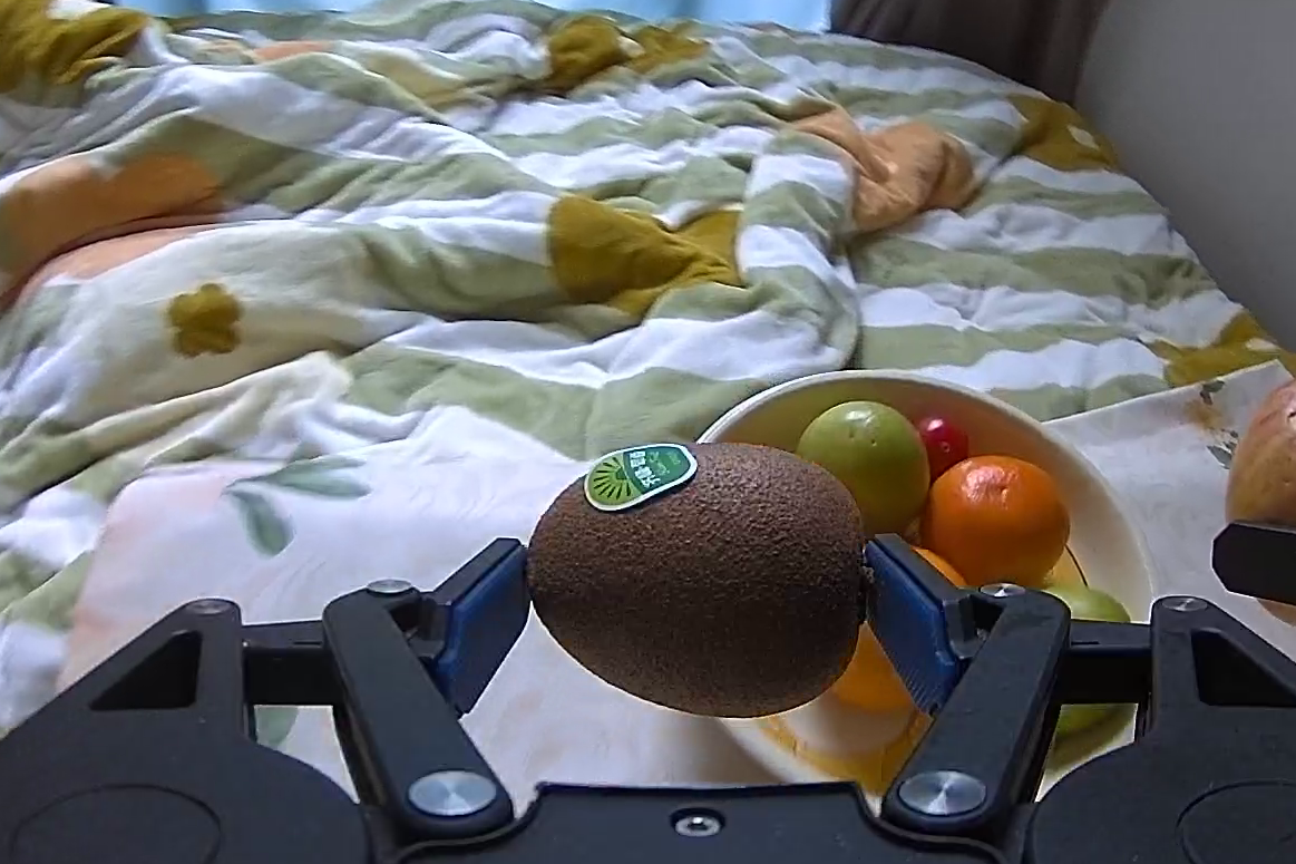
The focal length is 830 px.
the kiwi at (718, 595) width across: 53 mm.
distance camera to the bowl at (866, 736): 256 mm.
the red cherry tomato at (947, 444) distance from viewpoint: 320 mm.
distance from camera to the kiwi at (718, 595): 119 mm.
